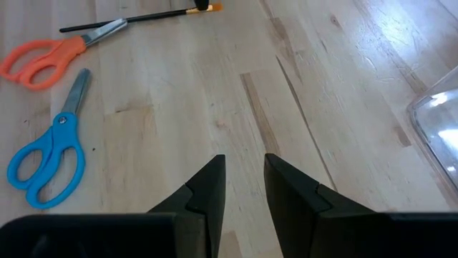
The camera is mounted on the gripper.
Operator: Which side of the fingers is the brush at x=159, y=15 on, and how far over?
Robot: Left by 8.7 centimetres
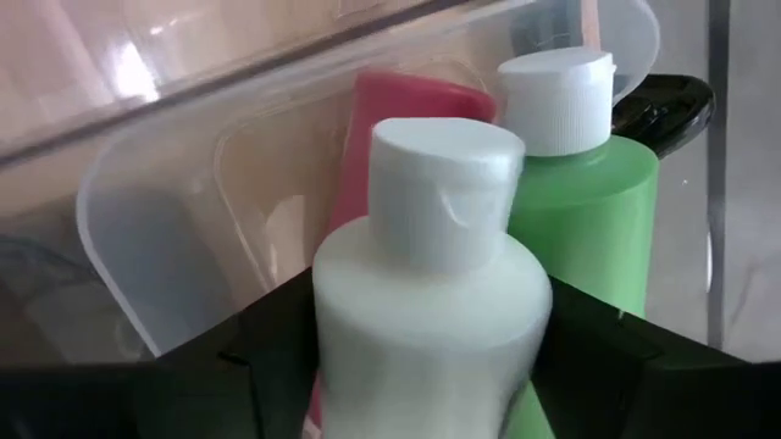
Operator: Which side of the fingers is the white bottle at x=426, y=304 on, and how far over?
Robot: Left by 0.4 centimetres
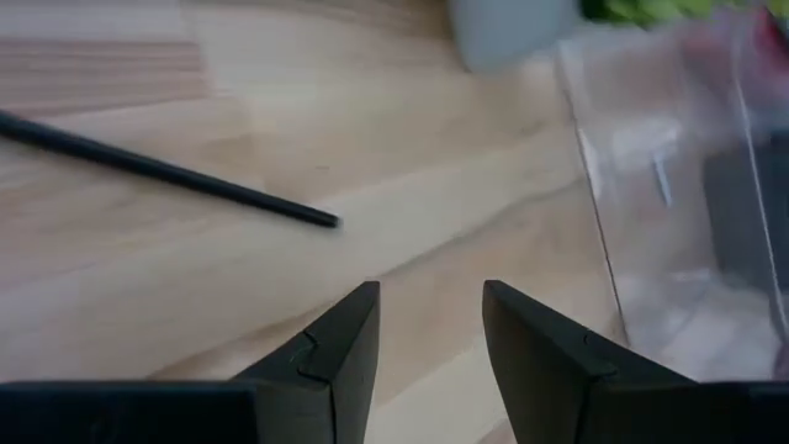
Operator: Which side of the fingers is the thin dark brush at x=173, y=169 on, and how far over?
Robot: Left by 8.1 centimetres
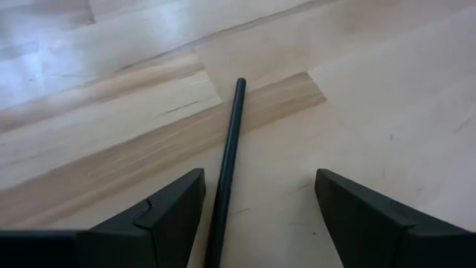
Operator: Which side of the fingers is the dark brush at x=228, y=161 on, and how far over?
Robot: Left by 1.4 centimetres
